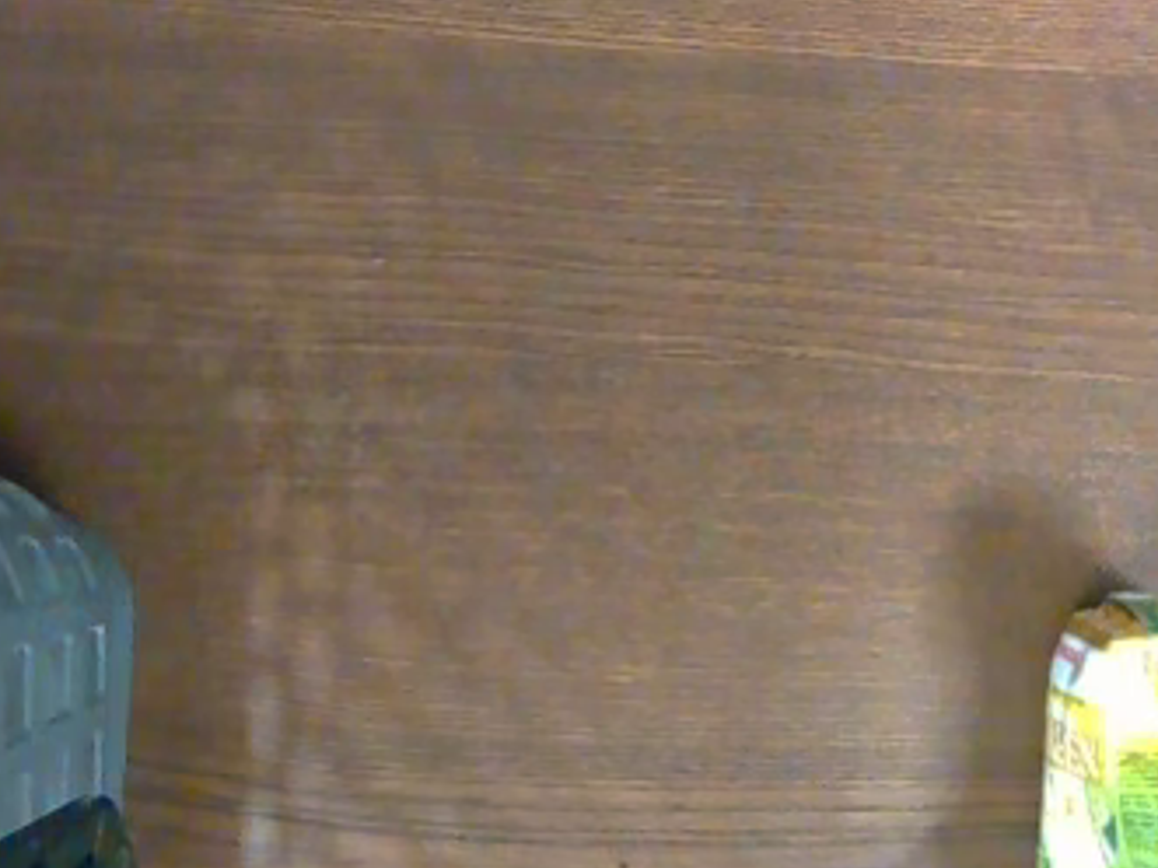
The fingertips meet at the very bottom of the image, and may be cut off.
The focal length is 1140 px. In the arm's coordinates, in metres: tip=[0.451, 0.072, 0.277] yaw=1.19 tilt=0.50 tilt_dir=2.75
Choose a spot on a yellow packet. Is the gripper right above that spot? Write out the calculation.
Yellow packet: pixel (1138, 782)
Going straight down, the gripper lands at: (699, 593)
Error right in the picture: about 0.125 m
Error up in the picture: about -0.049 m
Picture right, in the arm's axes = (cos(yaw), sin(yaw)) = (cos(1.19), sin(1.19)) = (0.372, 0.928)
Picture up, in the arm's axes = (-sin(yaw), cos(yaw)) = (-0.928, 0.372)
Move = error right * picture right + error up * picture up = 0.125 * (0.372, 0.928) + (-0.049) * (-0.928, 0.372) = (0.092, 0.098) m
Target = tip + move = (0.451, 0.072) + (0.092, 0.098) = (0.543, 0.170) m
Distance to move = sqrt(0.092^2 + 0.098^2) = 0.134 m
Lined up (within 0.02 m)? 0.134 >= 0.02, so no
